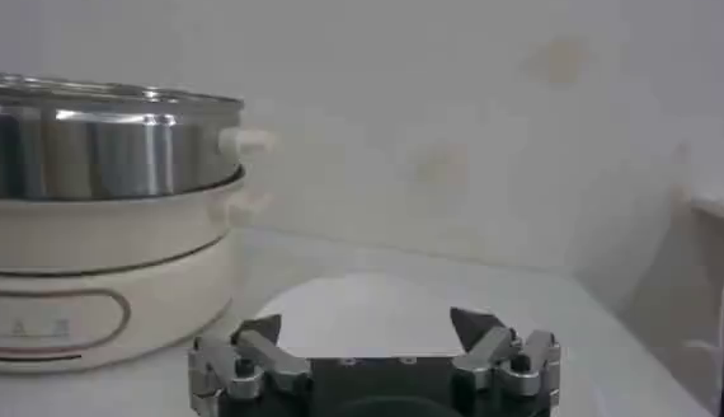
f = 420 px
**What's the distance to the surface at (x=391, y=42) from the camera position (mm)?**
618 millimeters.

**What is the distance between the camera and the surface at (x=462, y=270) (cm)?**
64.1 centimeters.

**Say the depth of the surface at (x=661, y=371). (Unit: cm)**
43.1 centimeters.

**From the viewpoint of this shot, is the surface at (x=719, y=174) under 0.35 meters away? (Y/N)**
N.

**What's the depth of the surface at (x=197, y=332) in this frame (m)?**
0.399 meters.

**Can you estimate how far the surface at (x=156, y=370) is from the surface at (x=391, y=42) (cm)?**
52.0 centimeters.

